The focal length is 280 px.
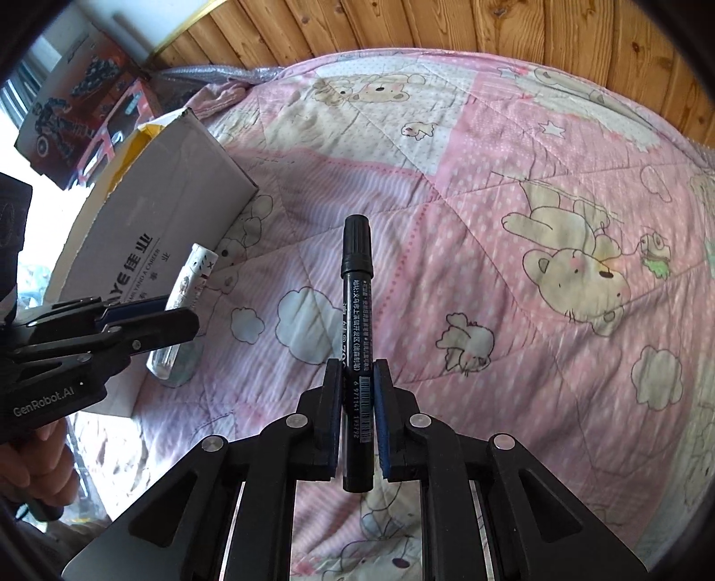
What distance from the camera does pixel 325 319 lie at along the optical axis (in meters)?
0.184

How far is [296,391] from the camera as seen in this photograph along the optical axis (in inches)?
6.77

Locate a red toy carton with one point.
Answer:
[75,103]

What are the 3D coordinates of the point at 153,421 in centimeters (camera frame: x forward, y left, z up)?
(20.4, 20.6, -12.8)

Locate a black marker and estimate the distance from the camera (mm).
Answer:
[356,322], 122 mm

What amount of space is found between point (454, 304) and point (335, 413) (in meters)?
0.106

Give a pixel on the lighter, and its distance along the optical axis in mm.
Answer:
(187,286), 132 mm

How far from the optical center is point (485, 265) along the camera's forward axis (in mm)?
162

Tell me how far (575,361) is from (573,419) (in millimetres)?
35

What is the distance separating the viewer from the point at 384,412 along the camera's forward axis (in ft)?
0.281

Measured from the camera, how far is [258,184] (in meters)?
0.262

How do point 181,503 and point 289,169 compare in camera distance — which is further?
point 289,169

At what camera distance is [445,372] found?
5.86 inches

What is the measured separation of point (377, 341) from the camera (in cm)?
16.7

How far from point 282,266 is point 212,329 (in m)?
0.084

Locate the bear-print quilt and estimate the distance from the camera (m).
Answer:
(491,223), 0.170 m

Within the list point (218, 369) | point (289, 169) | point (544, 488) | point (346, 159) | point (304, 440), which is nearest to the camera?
point (544, 488)

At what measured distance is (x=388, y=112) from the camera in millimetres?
247

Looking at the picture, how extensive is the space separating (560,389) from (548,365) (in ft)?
0.054

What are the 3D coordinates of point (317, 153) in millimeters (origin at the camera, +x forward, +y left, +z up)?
(251, 37, 145)

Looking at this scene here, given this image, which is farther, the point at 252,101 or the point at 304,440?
the point at 252,101
